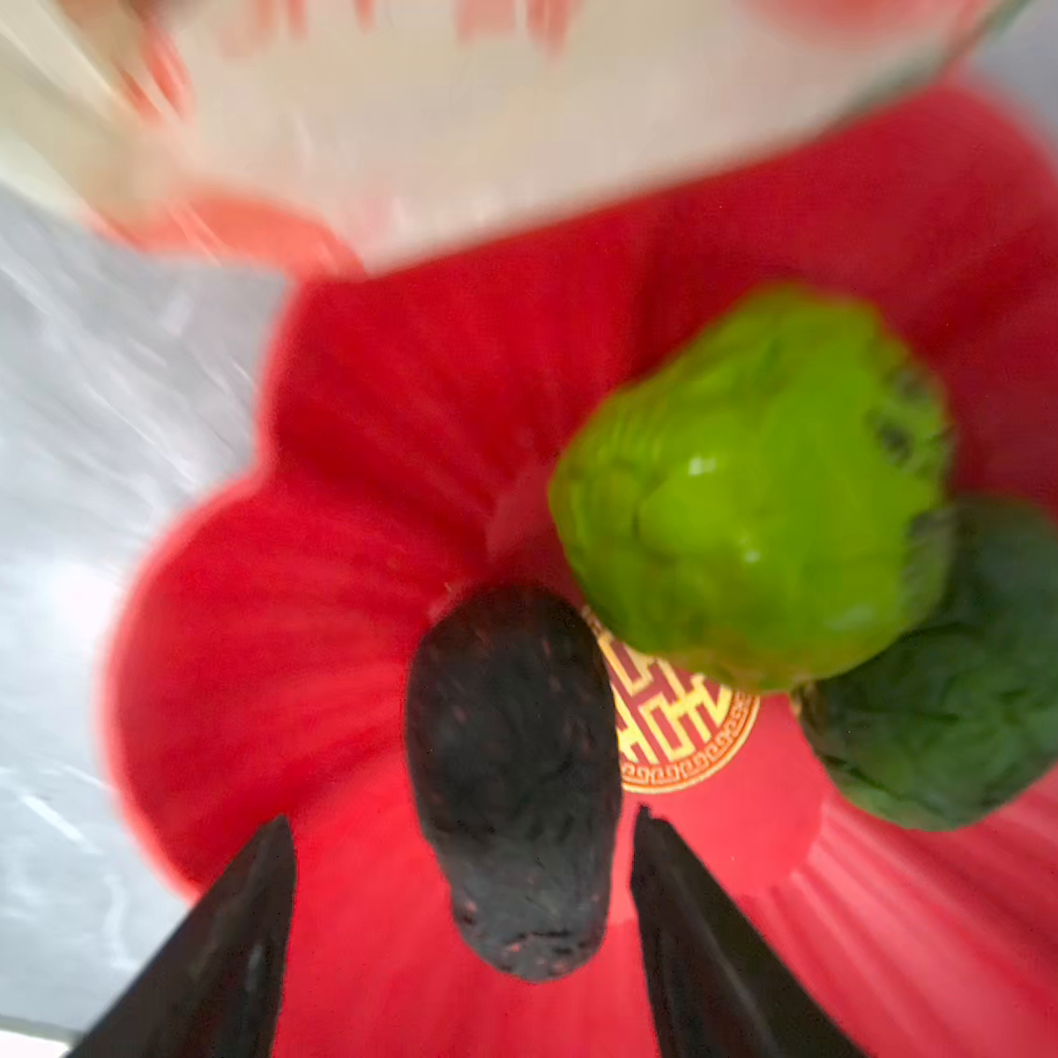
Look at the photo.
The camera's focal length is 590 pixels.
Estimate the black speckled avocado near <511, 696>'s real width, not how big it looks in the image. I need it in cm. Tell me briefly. The black speckled avocado near <511, 696>: about 4.1cm.
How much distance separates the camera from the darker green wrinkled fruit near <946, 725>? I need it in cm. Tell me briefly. The depth is 11.9cm.
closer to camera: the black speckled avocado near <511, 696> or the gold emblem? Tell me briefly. The black speckled avocado, by the look of it.
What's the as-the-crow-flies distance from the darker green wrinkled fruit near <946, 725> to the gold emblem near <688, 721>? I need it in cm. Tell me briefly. Roughly 6.2cm in a straight line.
